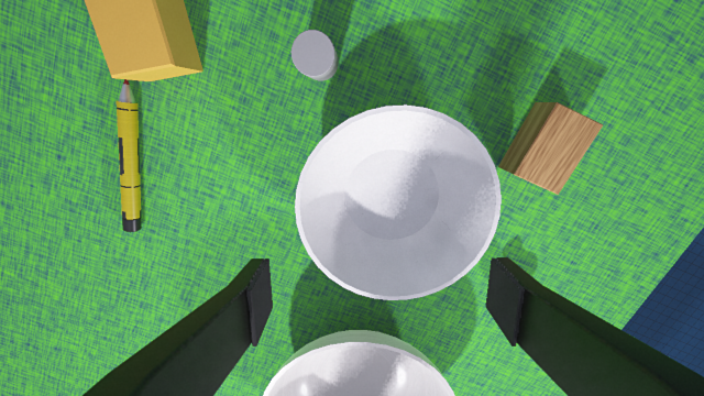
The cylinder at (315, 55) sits 18 cm from the camera.
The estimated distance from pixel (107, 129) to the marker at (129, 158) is 3 cm.
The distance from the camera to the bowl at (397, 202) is 24 cm.
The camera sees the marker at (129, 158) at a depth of 22 cm.
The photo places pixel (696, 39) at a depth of 21 cm.
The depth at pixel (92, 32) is 21 cm.
